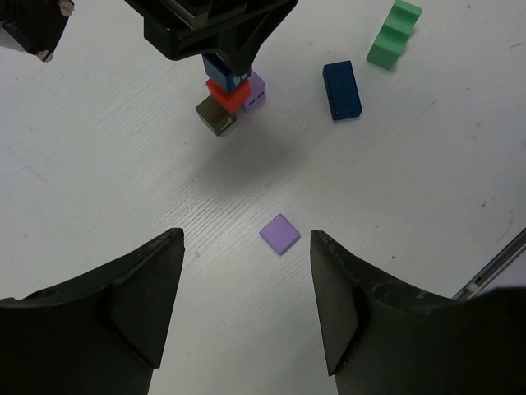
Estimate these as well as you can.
Which way across the photo must the dark grey block seen at <214, 115> be dragged so that it reaches the blue block seen at <339, 76>? Answer right or left.
Right.
Which horizontal direction must the green stepped block seen at <397, 29> itself travel to be centred in the picture?
Left.
Taking the green stepped block seen at <397, 29> as reference, does the lilac block seen at <278, 234> lie to the right or left of it in the picture?
Left.
Is the blue block seen at <339, 76> wider than 6 centimetres across?
No.
To head to the green stepped block seen at <397, 29>, should the dark grey block seen at <214, 115> move down or up in the image?
Up.
To reach the lilac block seen at <278, 234> in this image, which way should the green stepped block seen at <397, 29> go vertically?
Down.
